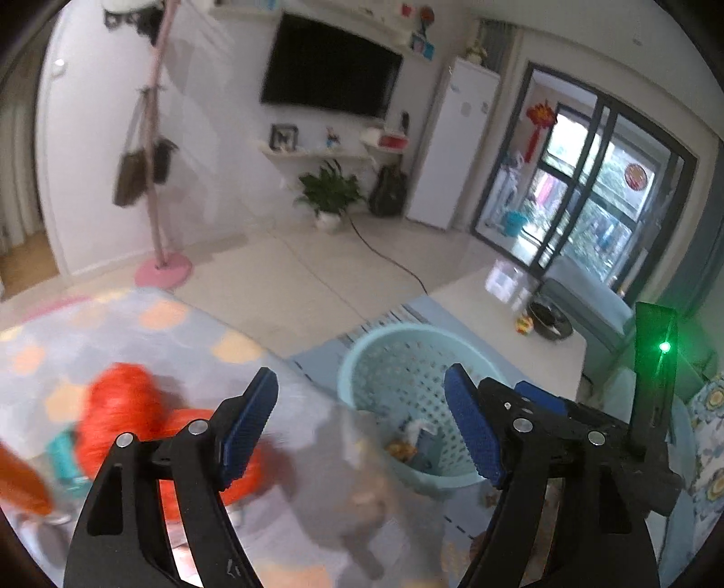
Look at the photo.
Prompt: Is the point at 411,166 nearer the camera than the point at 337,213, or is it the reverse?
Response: Pretty sure it's the point at 337,213.

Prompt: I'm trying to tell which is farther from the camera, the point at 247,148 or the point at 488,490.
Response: The point at 247,148, I'd say.

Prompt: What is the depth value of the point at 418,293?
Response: Looks like 1.7 m.

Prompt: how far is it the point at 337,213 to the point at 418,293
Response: ~0.8 m

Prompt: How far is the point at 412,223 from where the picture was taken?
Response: 2.6 m.

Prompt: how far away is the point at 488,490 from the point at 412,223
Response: That's roughly 2.5 m.

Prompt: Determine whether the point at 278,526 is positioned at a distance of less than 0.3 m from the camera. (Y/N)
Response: Y.

